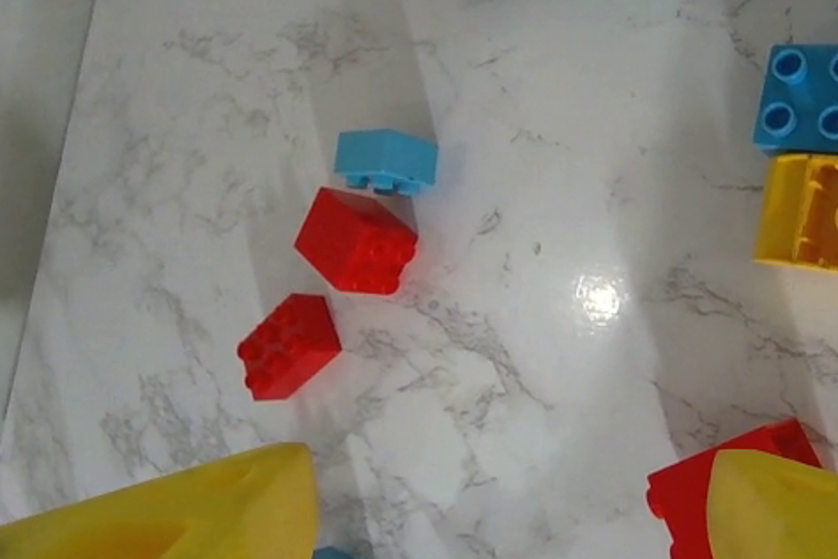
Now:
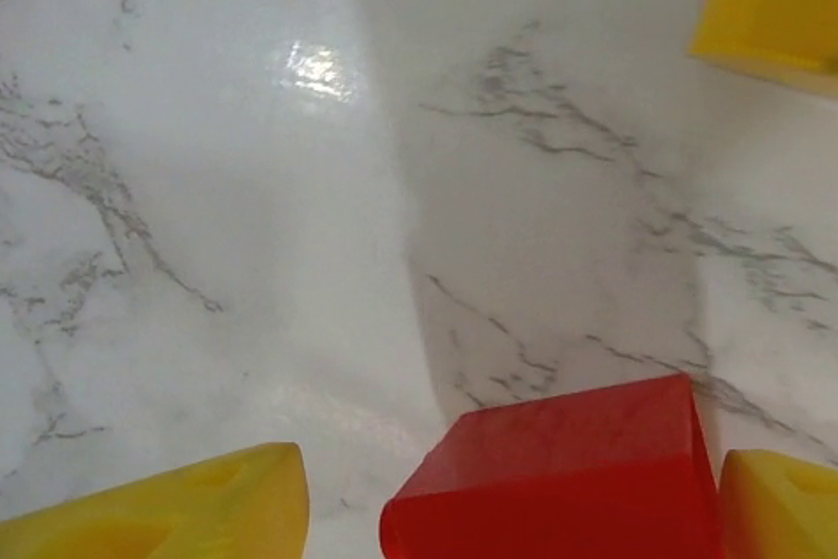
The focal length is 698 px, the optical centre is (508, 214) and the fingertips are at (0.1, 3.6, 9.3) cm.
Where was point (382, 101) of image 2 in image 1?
[624, 298]
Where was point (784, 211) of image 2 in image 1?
[817, 331]
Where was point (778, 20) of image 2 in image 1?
[772, 245]
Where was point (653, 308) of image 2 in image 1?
[762, 388]
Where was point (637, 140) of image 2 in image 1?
[742, 304]
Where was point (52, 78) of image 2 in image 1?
[473, 303]
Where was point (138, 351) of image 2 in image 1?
[513, 434]
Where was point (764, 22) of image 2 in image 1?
[768, 246]
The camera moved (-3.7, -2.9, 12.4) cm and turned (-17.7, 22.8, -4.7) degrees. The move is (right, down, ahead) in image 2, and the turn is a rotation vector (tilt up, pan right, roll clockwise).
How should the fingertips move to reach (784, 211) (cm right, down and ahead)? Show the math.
In image 1: (817, 331)
Lens distortion: small
Without the rotation = (817, 331) rotated by (17.7, -22.8, 4.7) degrees = (518, 122)
Parallax in x = 518 − 784 = -266 px
Pixels from centre = 518 − 508 = 10 px
Depth = (focal length × move right − pixels from centre × move ahead) ÷ parallax = (698 × (-3.7) − 10 × 12.4) ÷ (-266) = (-2582.6 − 124) ÷ (-266) = -2706.6 ÷ (-266) = 10.2 cm
Right of the camera = (x − centre x) × depth ÷ focal length = (784 − 508) × 10.2 ÷ 698 = 4.0 cm
Down from the camera = (y − centre y) × depth ÷ focal length = (211 − 214) × 10.2 ÷ 698 = 0.0 cm
Offset = (right, down, depth) − fingertips = (4.0, 0.0, 10.2) − (0.1, 3.6, 9.3) = (3.9, -3.6, 0.9) cm
Between the fingers? no
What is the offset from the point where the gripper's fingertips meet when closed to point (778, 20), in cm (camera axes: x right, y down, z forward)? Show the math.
In image 1: (772, 245)
Lens distortion: small
Without the rotation = (772, 245) rotated by (17.7, -22.8, 4.7) degrees = (490, 37)
Parallax in x = 490 − 778 = -288 px
Pixels from centre = 490 − 508 = -18 px
Depth = (focal length × move right − pixels from centre × move ahead) ÷ parallax = (698 × (-3.7) − (-18) × 12.4) ÷ (-288) = (-2582.6 − (-223.2)) ÷ (-288) = -2359.4 ÷ (-288) = 8.2 cm
Right of the camera = (x − centre x) × depth ÷ focal length = (778 − 508) × 8.2 ÷ 698 = 3.2 cm
Down from the camera = (y − centre y) × depth ÷ focal length = (20 − 214) × 8.2 ÷ 698 = -2.3 cm
Offset = (right, down, depth) − fingertips = (3.2, -2.3, 8.2) − (0.1, 3.6, 9.3) = (3.1, -5.9, -1.1) cm
Between the fingers? no
